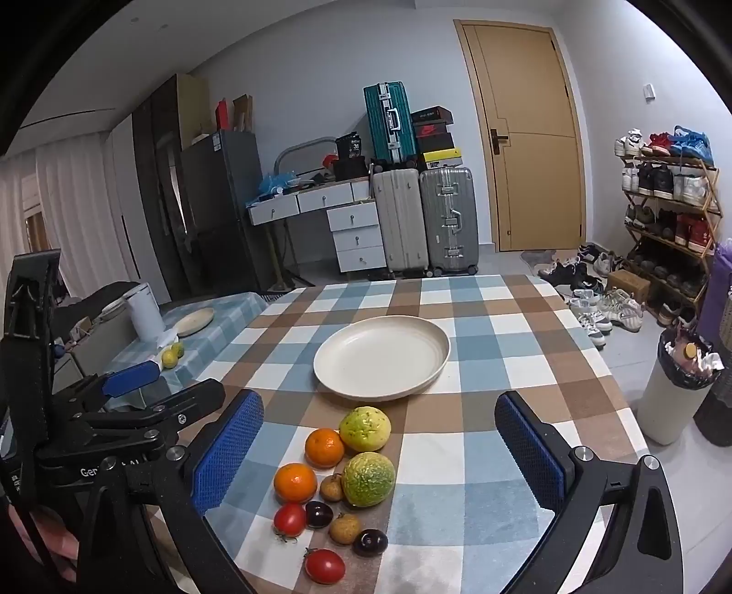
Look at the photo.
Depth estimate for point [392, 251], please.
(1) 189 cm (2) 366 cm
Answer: (1)
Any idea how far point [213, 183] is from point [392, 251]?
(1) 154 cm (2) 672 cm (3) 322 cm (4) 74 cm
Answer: (1)
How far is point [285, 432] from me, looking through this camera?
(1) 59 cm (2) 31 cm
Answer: (2)
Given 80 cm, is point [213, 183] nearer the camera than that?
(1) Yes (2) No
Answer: (2)
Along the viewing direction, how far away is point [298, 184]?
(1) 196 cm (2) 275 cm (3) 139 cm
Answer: (1)
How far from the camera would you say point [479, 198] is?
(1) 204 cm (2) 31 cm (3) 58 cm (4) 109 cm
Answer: (1)
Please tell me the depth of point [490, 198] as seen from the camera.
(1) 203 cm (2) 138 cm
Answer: (1)
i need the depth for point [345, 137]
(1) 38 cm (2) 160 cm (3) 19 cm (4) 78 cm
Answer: (2)
